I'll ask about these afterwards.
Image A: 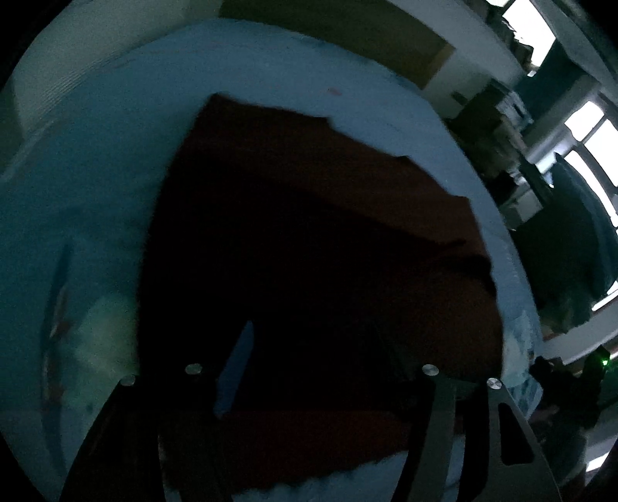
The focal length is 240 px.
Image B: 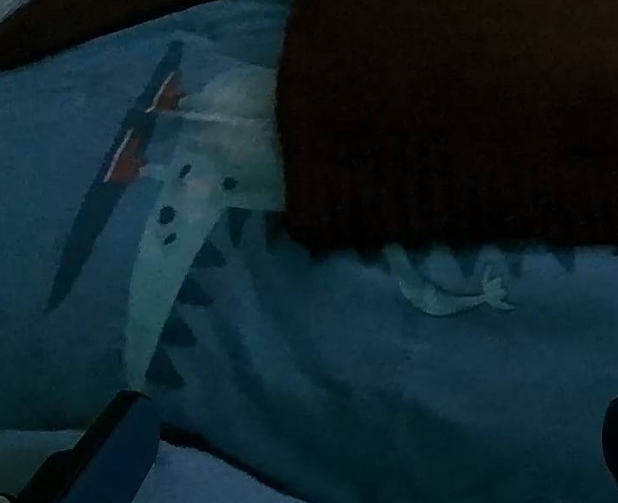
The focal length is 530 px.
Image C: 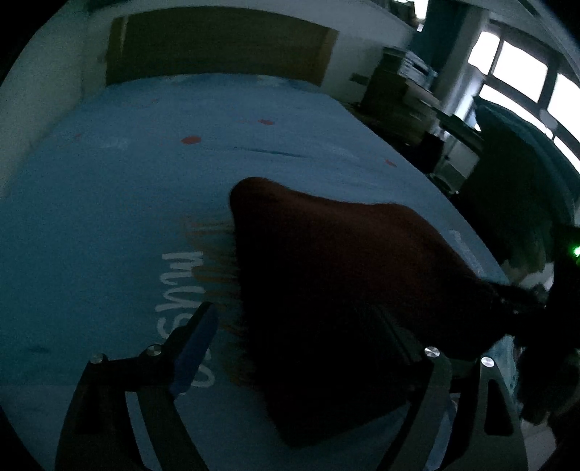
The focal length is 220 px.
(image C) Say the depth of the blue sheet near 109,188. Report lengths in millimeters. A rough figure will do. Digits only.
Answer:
270
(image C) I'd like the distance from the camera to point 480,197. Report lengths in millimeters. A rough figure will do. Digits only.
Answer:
825
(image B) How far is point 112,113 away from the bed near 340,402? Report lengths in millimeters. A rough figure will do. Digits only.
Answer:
272
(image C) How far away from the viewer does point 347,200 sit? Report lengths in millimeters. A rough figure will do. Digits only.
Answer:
389
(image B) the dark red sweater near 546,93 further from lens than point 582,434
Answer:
Yes
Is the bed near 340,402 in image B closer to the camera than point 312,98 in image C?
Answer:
Yes
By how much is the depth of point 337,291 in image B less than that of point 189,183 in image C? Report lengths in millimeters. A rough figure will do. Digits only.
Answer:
60
